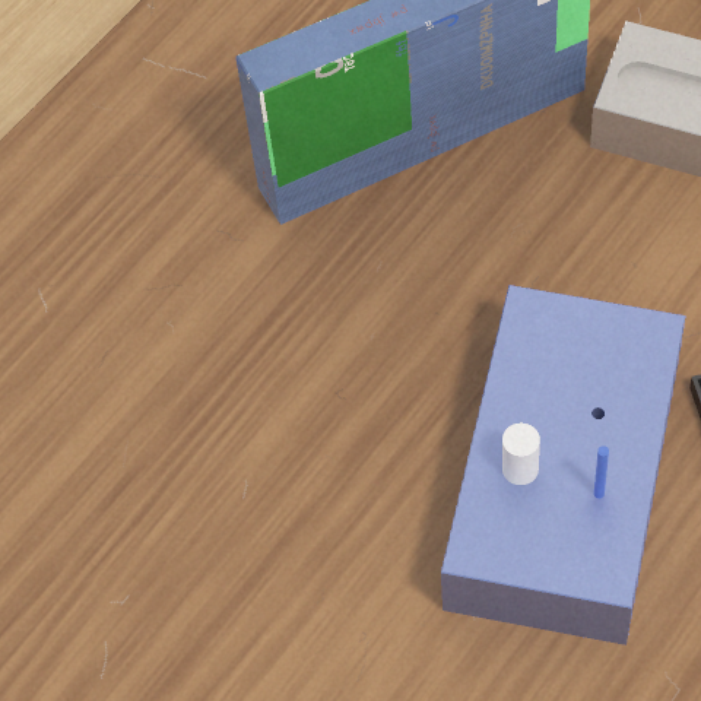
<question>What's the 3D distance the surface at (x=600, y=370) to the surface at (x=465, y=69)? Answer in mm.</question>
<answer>149</answer>
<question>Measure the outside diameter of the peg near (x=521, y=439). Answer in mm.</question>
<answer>14</answer>
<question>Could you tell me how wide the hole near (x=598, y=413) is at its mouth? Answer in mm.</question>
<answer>5</answer>
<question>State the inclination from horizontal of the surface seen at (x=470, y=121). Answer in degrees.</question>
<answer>90</answer>
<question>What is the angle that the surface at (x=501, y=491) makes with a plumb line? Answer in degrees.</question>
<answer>90</answer>
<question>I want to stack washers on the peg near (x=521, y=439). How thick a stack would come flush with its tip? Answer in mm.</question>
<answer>24</answer>
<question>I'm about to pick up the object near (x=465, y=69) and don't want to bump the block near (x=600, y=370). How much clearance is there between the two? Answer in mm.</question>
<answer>94</answer>
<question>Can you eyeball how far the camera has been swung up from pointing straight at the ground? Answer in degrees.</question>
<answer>30</answer>
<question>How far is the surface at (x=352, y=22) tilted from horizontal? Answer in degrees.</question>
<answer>0</answer>
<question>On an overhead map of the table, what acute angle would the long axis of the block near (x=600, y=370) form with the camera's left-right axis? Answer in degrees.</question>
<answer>76</answer>
